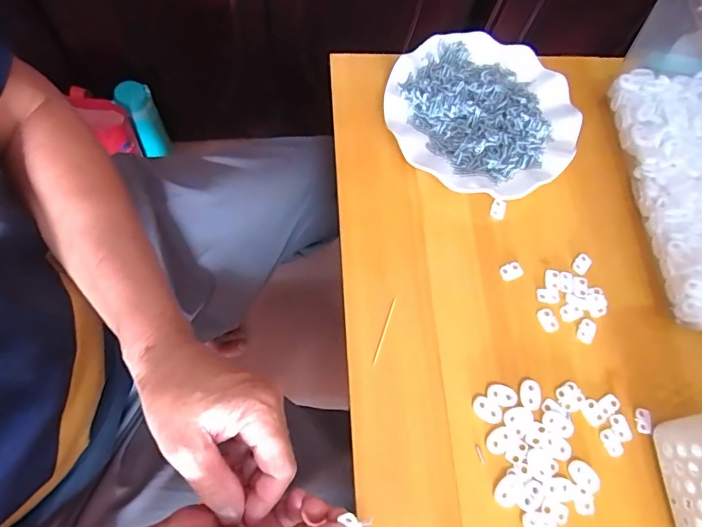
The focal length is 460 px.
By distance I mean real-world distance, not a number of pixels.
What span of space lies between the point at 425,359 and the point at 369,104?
9.71 inches

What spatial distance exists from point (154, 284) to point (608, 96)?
0.472m

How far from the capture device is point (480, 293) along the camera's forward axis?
0.402 meters

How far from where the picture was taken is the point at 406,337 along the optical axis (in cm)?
38.0

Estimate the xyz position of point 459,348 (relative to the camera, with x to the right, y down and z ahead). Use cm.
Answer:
(8.8, 7.0, 38.0)

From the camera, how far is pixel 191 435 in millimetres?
271

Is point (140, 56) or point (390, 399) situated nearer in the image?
point (390, 399)

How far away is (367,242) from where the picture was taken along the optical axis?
0.404m

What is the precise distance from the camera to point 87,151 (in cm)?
33.8

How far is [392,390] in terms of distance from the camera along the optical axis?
0.366m

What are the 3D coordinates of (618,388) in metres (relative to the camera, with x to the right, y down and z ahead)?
(0.214, 0.100, 0.379)

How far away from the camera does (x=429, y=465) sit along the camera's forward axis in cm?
34.5

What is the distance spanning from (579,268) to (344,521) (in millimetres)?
291

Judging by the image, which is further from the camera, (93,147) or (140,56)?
(140,56)

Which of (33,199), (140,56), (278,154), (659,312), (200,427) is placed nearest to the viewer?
(200,427)

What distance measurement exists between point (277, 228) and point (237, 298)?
123 millimetres

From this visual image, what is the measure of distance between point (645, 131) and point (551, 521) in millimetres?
348

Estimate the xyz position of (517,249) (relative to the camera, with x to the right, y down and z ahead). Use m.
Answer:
(0.148, -0.013, 0.416)

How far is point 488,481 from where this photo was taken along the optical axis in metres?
0.342

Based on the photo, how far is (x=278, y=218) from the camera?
49.8 centimetres

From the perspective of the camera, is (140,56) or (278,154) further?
(140,56)

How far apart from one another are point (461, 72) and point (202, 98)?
0.560 m

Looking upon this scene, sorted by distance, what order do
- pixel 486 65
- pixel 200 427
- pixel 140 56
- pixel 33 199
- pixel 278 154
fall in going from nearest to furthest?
1. pixel 200 427
2. pixel 33 199
3. pixel 486 65
4. pixel 278 154
5. pixel 140 56
